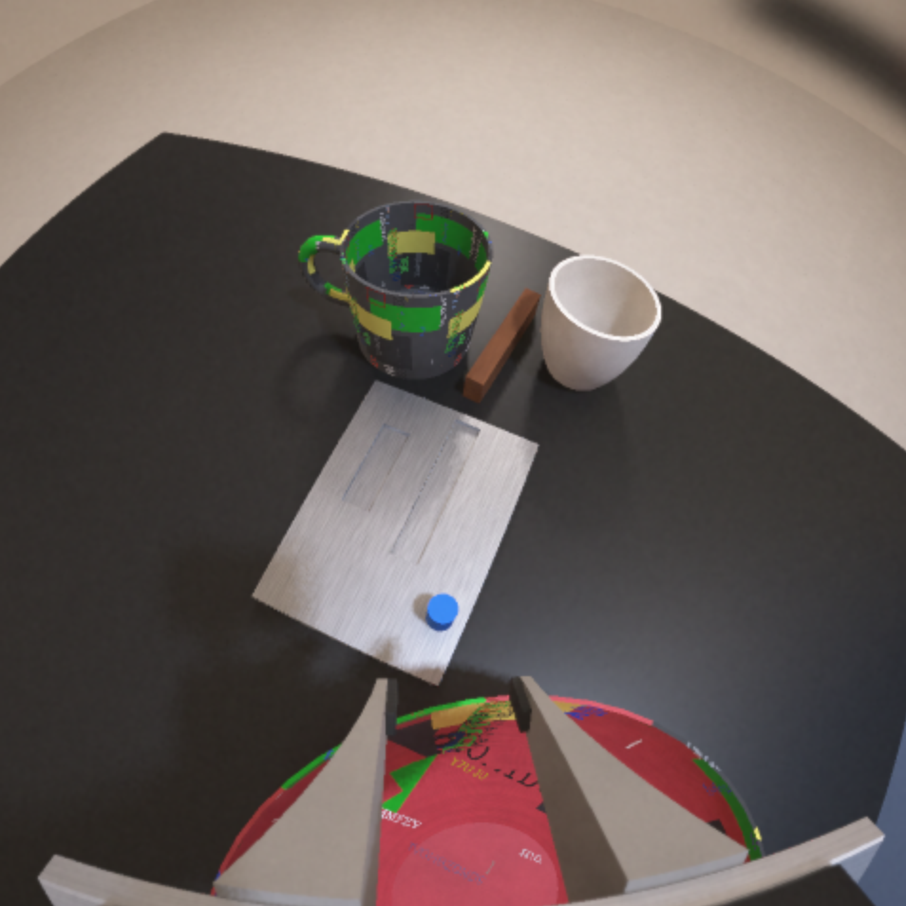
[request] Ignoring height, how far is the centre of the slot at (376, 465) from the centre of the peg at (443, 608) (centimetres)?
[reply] 8.7
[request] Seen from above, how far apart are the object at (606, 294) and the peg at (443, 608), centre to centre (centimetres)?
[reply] 18.5
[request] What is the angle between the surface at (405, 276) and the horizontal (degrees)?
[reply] 85
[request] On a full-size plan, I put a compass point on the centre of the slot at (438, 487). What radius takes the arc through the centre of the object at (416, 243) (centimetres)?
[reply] 11.3
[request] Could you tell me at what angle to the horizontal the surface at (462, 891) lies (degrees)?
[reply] 0
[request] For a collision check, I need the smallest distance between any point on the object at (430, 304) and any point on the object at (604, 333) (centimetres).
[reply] 3.3
